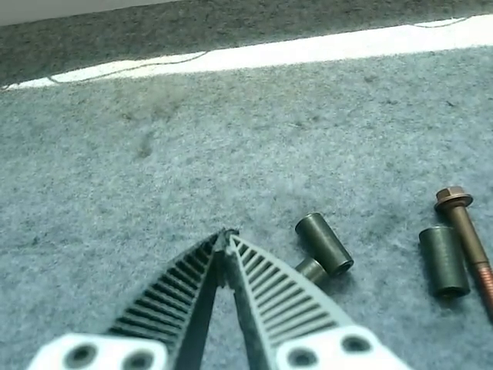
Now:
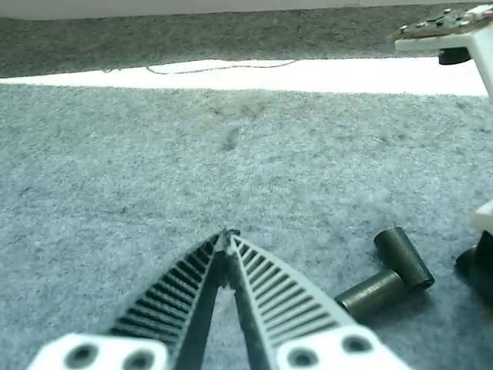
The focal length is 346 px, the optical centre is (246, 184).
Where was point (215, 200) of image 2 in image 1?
[134, 213]
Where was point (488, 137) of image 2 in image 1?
[395, 108]
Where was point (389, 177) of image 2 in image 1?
[306, 162]
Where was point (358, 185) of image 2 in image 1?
[277, 174]
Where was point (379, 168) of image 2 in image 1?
[296, 154]
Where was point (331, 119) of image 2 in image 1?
[247, 109]
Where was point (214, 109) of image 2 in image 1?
[126, 114]
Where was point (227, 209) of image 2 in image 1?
[148, 221]
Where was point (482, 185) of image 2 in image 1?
[393, 157]
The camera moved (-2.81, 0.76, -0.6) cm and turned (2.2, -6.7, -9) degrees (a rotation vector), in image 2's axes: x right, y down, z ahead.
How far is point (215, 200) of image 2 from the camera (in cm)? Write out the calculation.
In image 1: (134, 213)
Lens distortion: small
Corrected for the turn = (134, 213) rotated by (-2.2, 6.7, 9) degrees = (173, 211)
Parallax in x = 173 - 215 = -42 px
Pixels from centre = 173 - 246 = -73 px
Depth = (focal length · move right - pixels from centre · move ahead) / parallax = (346 · (-2.81) - (-73) · (-0.6)) / (-42) = (-972.26 - 43.8) / (-42) = -1016.06 / (-42) = 24.2 cm
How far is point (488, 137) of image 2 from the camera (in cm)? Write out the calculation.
In image 1: (395, 108)
Lens distortion: small
Corrected for the turn = (395, 108) rotated by (-2.2, 6.7, 9) degrees = (454, 146)
Parallax in x = 454 - 488 = -34 px
Pixels from centre = 454 - 246 = 208 px
Depth = (focal length · move right - pixels from centre · move ahead) / parallax = (346 · (-2.81) - 208 · (-0.6)) / (-34) = (-972.26 - (-124.8)) / (-34) = -847.46 / (-34) = 24.9 cm
